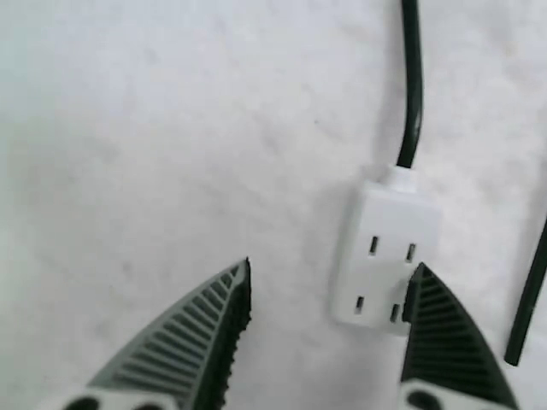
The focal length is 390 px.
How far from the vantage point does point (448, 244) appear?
0.152 meters

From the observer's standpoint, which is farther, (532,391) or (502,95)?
(532,391)

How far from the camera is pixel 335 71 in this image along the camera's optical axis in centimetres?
14.3

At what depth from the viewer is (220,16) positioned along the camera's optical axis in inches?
5.64

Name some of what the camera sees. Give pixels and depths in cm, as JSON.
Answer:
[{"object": "white outlet socket block", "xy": [383, 271], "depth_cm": 15.0}]

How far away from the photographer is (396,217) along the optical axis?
0.145 meters

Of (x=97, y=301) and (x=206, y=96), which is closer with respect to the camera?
(x=206, y=96)

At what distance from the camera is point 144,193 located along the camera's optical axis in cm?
16.3

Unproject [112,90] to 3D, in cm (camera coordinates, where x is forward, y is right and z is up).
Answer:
(15.4, -6.4, 4.5)

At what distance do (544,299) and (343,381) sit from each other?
0.089 meters

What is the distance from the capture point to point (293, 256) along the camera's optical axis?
0.529ft

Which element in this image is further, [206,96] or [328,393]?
[328,393]

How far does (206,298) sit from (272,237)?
0.057 m

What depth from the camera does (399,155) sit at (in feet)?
0.467

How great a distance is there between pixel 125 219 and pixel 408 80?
12.6 cm

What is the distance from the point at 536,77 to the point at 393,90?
0.049 m

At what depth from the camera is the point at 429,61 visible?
0.455 feet

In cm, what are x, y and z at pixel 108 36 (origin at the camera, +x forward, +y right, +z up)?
(15.0, -6.4, 6.5)
